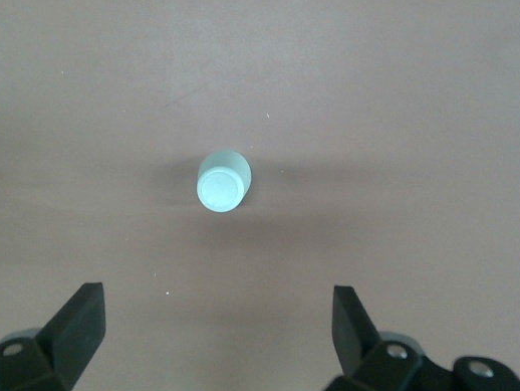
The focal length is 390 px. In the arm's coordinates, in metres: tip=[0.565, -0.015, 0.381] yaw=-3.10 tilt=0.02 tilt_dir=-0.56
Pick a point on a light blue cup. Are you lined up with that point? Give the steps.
Light blue cup: pixel (224, 176)
Going straight down, the gripper lands at: (240, 176)
Offset right in the image ~ -0.018 m
Offset up in the image ~ 0.001 m
Image right, in the arm's axes = (cos(yaw), sin(yaw)) = (cos(-3.10), sin(-3.10)) = (-0.999, -0.042)
Image up, in the arm's axes = (-sin(yaw), cos(yaw)) = (0.042, -0.999)
Move = offset right * image right + offset up * image up = -0.018 * (-0.999, -0.042) + 0.001 * (0.042, -0.999) = (0.018, 0.000) m
Target = tip + move = (0.565, -0.015) + (0.018, 0.000) = (0.583, -0.015) m
Distance to move = sqrt(0.018**2 + 0.000**2) = 0.018 m
Lined up (within 0.02 m)? 0.018 < 0.02, so yes
